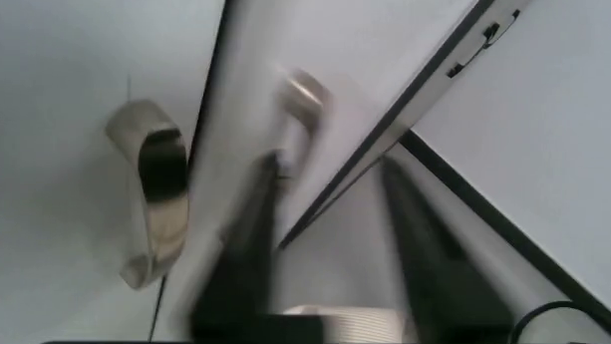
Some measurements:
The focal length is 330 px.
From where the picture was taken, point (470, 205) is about 918 mm away.
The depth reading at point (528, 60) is 716 mm.
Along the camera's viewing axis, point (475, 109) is 825 mm out.
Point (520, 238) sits 854 mm from the camera.
